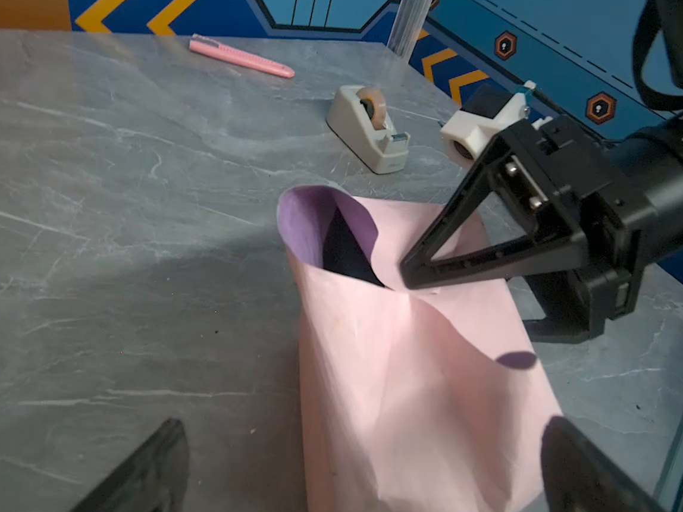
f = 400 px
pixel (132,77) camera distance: 45.9 cm
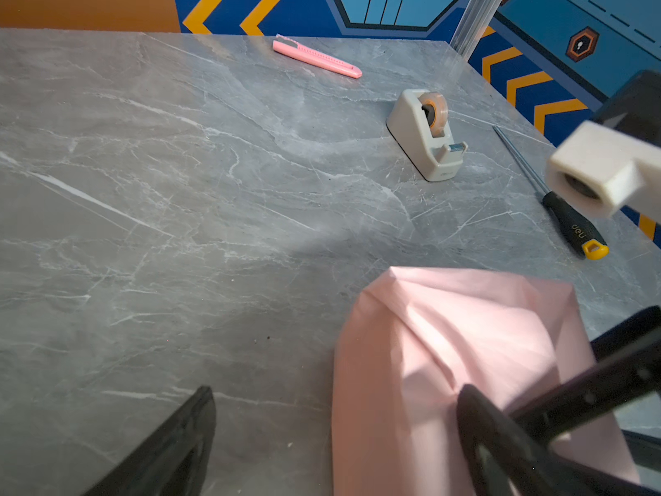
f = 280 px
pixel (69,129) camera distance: 27.9 cm
